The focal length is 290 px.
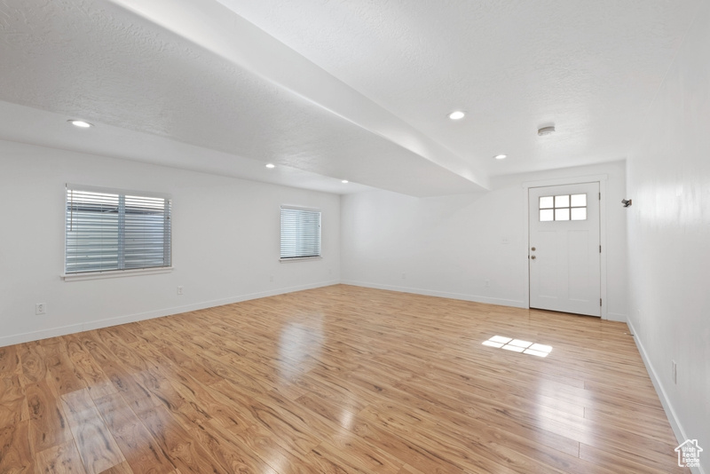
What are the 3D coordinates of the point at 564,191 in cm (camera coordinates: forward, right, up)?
(479, 342, 74)

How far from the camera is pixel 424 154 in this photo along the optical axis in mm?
3139

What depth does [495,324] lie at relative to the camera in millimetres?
4168

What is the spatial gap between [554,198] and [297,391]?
4.92m

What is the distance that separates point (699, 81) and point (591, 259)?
3852 millimetres

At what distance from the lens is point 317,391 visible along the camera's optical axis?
2.36 meters

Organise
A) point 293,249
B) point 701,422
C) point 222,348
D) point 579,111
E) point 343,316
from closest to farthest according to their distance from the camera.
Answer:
point 701,422 < point 579,111 < point 222,348 < point 343,316 < point 293,249

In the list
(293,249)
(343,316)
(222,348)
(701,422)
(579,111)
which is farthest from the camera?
(293,249)

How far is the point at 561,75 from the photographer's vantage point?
2.00 meters

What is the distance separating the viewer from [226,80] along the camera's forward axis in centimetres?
166

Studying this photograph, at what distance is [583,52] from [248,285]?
227 inches

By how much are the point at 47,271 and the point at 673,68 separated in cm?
634

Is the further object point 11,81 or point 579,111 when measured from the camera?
point 579,111

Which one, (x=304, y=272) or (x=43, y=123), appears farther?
(x=304, y=272)

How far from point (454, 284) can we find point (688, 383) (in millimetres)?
4310

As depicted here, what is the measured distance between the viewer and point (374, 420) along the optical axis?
6.52 feet

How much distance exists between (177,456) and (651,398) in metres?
3.31

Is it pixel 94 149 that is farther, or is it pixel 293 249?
pixel 293 249

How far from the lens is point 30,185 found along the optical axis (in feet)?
11.8

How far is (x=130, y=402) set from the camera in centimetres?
221

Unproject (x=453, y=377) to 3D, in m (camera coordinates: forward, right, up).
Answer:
(2.59, 0.87, -1.24)

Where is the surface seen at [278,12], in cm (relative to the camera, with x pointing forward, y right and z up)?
(147, -38, 112)

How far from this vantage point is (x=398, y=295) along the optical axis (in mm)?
6336
